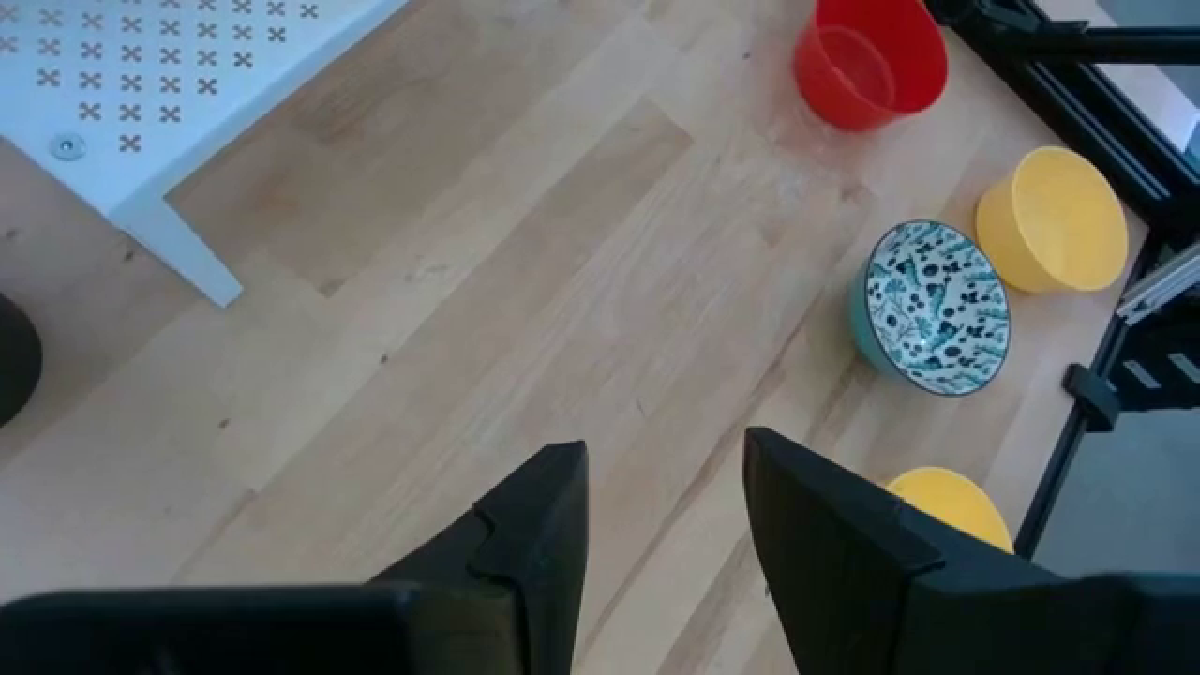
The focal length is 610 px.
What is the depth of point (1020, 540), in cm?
44.6
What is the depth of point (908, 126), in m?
0.497
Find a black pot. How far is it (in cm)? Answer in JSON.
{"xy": [19, 336], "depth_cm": 26.9}
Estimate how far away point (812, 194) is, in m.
0.451
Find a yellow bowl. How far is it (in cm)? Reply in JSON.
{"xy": [1052, 233], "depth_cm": 49.9}
